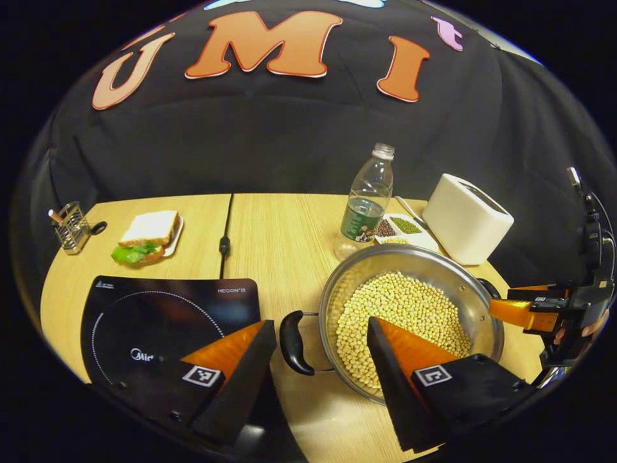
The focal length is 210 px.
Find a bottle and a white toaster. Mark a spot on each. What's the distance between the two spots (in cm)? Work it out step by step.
Bottle: pixel (369, 197), depth ≈ 26.7 cm
White toaster: pixel (472, 238), depth ≈ 34.5 cm
Offset in the image plane ≈ 26.9 cm
Depth offset = 34.5 − 26.7 = 7.8 cm
Total distance = √(offset in the image plane² + depth offset²) = √(26.9² + 7.8²) = 28.0 cm
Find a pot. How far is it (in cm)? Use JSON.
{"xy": [378, 259], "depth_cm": 27.7}
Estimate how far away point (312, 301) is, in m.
0.279
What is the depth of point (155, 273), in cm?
25.7
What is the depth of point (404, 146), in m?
0.492
